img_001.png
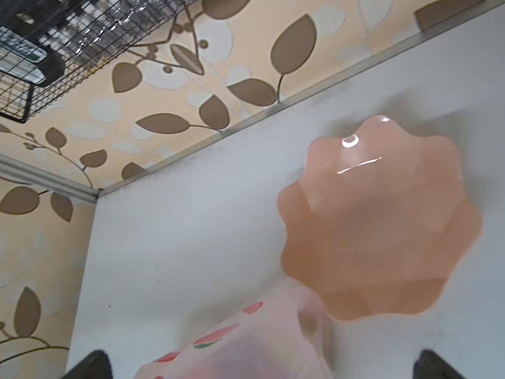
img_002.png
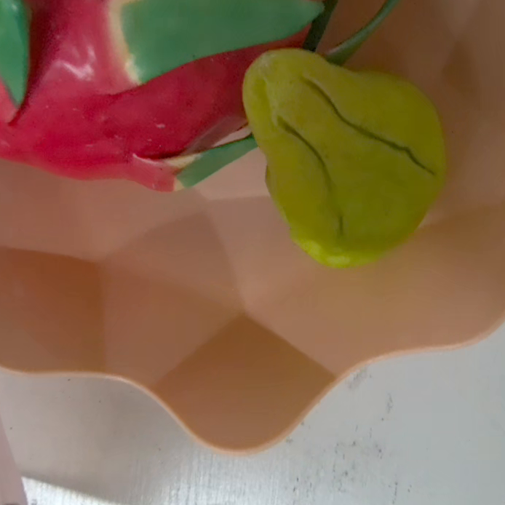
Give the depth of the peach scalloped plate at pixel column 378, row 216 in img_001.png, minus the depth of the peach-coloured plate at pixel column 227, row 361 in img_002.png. 24.0 cm
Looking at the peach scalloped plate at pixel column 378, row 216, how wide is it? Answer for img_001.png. 23.1 cm
